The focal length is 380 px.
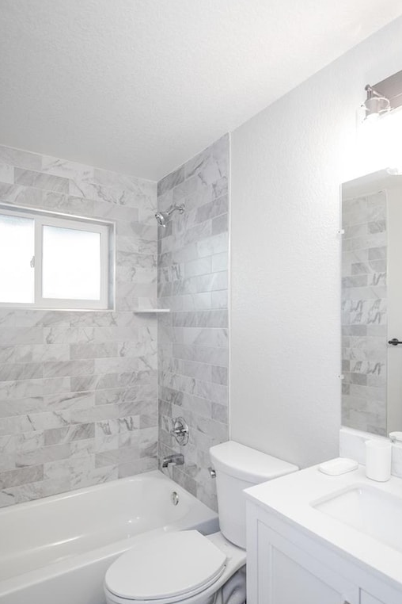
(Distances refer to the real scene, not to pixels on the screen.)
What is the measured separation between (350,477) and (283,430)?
46 cm

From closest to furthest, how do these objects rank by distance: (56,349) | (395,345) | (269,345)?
1. (395,345)
2. (269,345)
3. (56,349)

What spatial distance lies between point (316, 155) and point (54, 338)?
6.07ft

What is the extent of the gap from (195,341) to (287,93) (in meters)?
1.42

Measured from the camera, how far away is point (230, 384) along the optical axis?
6.92ft

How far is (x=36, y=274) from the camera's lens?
250 centimetres

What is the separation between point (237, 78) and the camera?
5.59 feet

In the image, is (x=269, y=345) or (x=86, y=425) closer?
(x=269, y=345)

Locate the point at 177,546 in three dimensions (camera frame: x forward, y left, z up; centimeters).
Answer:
(162, 10, -108)

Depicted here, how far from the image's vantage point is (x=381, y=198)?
1.39 metres

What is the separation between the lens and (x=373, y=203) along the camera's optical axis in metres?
1.41

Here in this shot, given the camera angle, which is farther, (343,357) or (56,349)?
(56,349)

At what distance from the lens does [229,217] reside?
2.17 metres

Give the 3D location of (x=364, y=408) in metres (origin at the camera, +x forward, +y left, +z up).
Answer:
(1.40, -0.62, -0.40)

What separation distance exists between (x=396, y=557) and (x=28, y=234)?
2.52 meters

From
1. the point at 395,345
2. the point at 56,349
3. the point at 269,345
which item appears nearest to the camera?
the point at 395,345

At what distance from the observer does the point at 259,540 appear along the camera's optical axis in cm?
118

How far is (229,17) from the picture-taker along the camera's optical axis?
138 centimetres

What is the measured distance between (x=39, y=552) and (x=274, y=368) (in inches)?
70.4

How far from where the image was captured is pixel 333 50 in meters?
1.53

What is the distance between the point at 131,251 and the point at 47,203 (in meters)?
0.63

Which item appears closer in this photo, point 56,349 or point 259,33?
point 259,33

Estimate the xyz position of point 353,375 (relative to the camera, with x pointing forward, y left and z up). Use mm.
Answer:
(1443, -589, -285)
